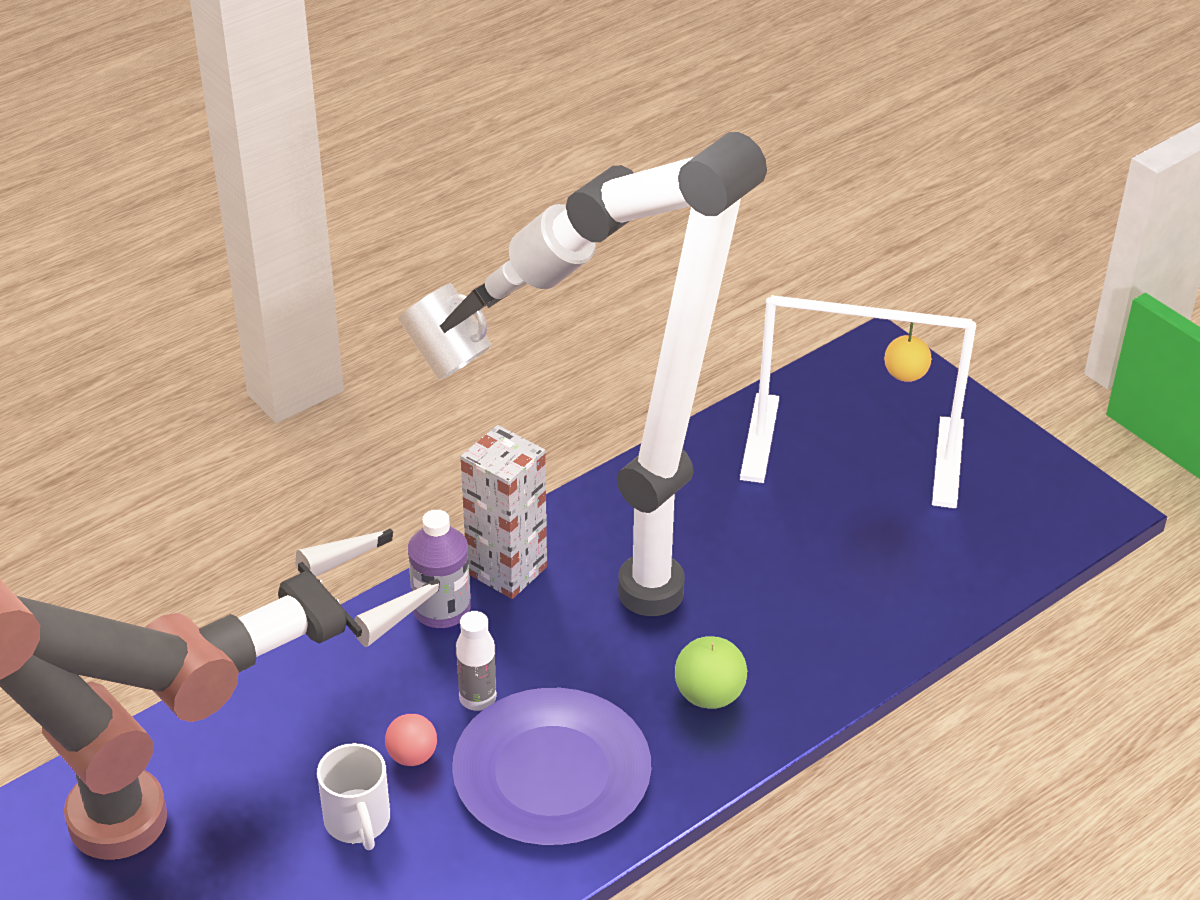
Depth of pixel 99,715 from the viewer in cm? I'd estimate 205 cm.
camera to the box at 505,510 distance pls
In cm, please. I'd estimate 235 cm.
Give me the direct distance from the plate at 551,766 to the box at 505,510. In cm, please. Close to 30 cm.
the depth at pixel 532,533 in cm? 241 cm, roughly.
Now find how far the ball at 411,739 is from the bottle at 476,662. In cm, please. That's roughly 11 cm.
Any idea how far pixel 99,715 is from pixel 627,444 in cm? Looks like 173 cm.
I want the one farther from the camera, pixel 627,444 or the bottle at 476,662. The more distant is pixel 627,444.
